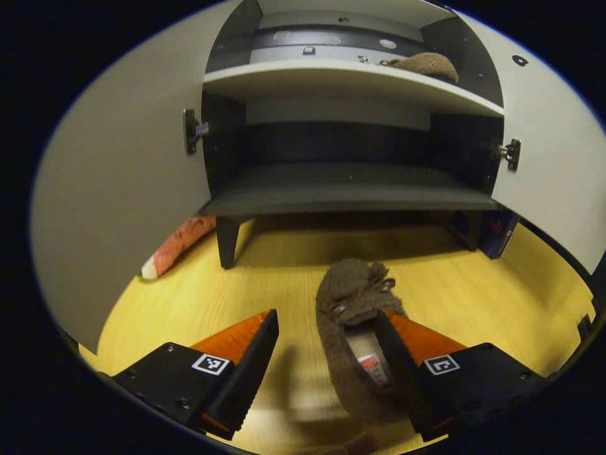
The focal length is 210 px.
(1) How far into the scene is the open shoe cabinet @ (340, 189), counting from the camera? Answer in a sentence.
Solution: The open shoe cabinet @ (340, 189) is at a depth of 0.258 metres.
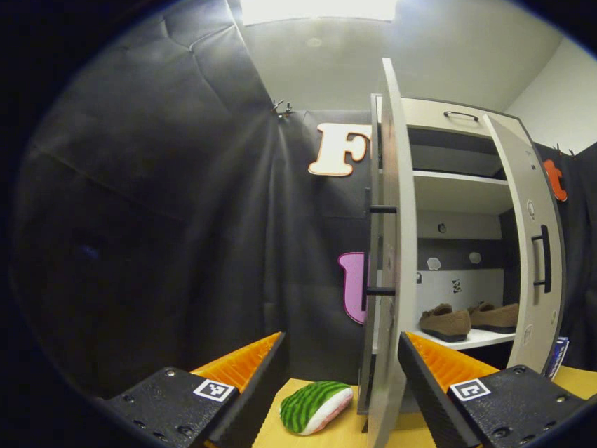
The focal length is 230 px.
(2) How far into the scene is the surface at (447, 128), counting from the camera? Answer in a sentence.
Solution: The surface at (447, 128) is at a depth of 0.453 metres.
